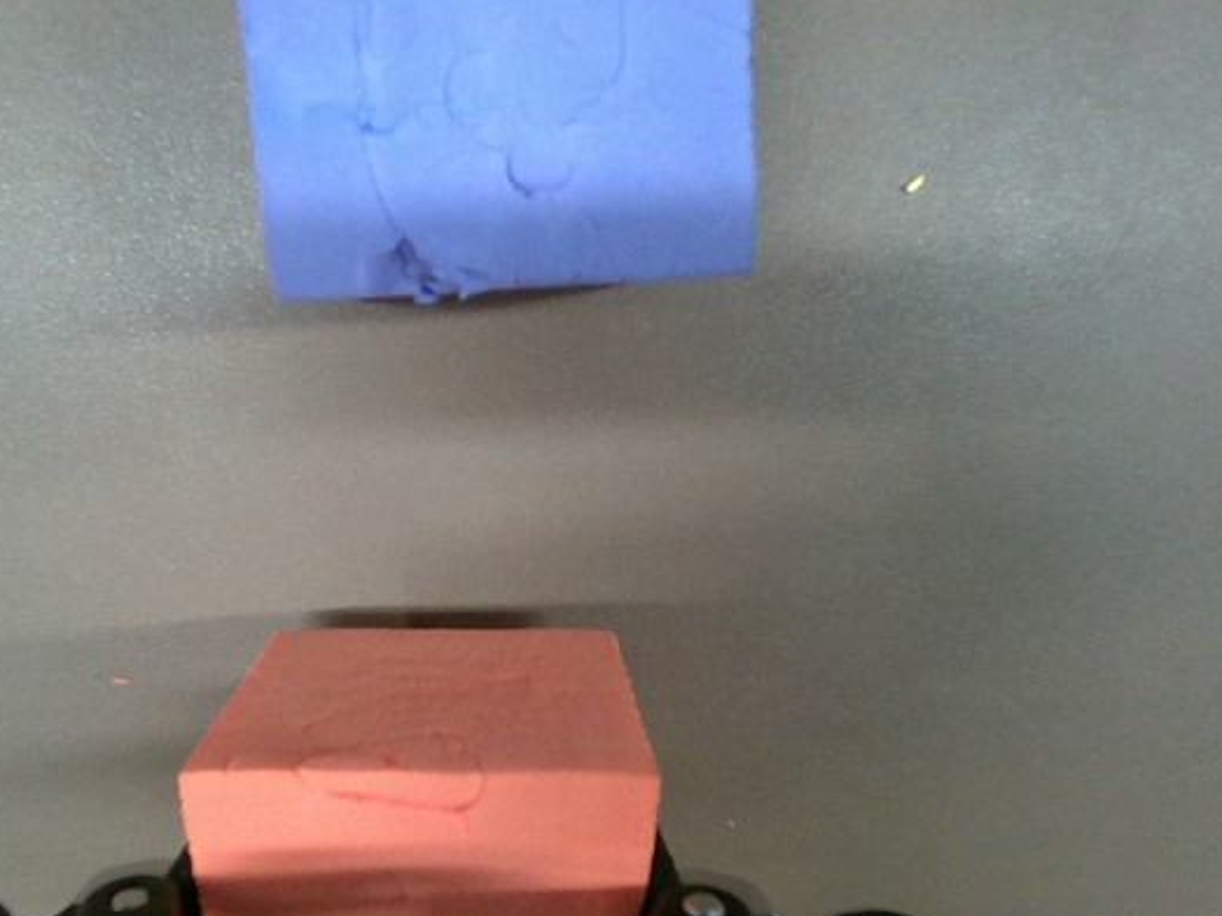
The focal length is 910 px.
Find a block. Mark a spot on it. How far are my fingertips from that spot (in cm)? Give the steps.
Where the fingertips would meet: at (438, 852), depth ≈ 16.4 cm
Block: at (419, 805), depth ≈ 11.7 cm
Ahead = object depth - fingertip depth = 11.7 - 16.4 = -4.7 cm
Right of the fingertips ≈ 0.0 cm
Down from the fingertips ≈ -2.4 cm
Total distance = sqrt(ahead^2 + right^2 + down^2) = sqrt((-4.7)^2 + 0.0^2 + (-2.4)^2) = 5.3 cm
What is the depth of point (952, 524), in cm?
18.6
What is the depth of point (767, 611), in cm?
18.9
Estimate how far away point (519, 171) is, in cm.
11.1
